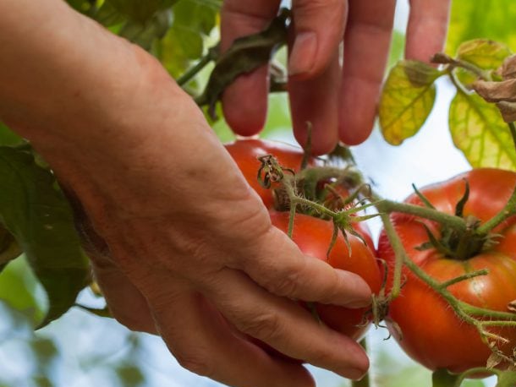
Of the ripe tomato at 488,291 and the green leaf at 498,140, the lower depth value goes to the ripe tomato.
In this image, the depth of pixel 328,4 is roughly 647mm.
Compared with pixel 161,215, pixel 403,308 is farther from the lens by 93mm.
The range from the camera to pixel 470,23 is 788mm.
